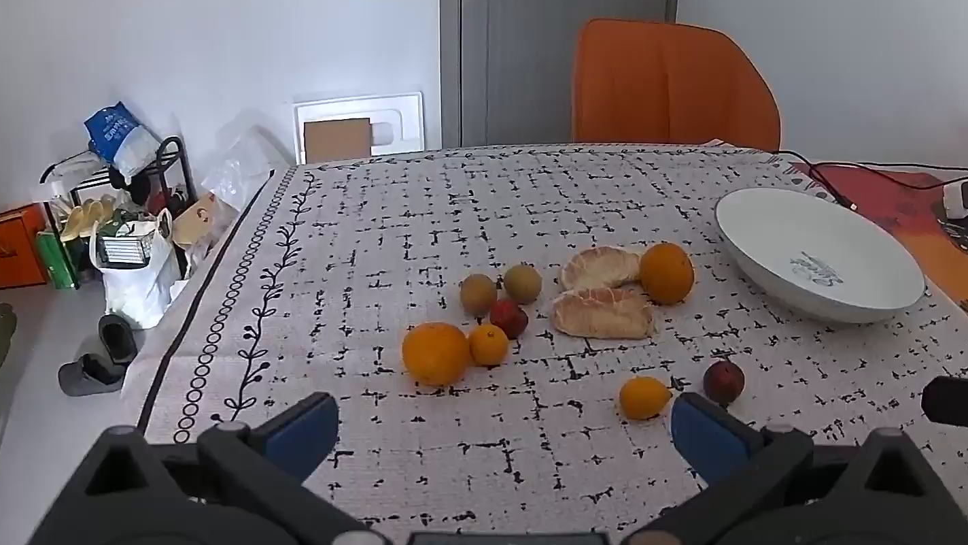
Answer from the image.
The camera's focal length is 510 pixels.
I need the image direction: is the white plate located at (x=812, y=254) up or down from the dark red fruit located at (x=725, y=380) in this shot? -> Up
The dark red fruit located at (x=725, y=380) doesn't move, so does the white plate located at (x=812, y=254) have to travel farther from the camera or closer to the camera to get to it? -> Closer
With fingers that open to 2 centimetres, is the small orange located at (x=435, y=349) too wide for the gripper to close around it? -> Yep
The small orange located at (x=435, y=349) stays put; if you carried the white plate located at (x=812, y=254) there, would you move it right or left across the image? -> Left
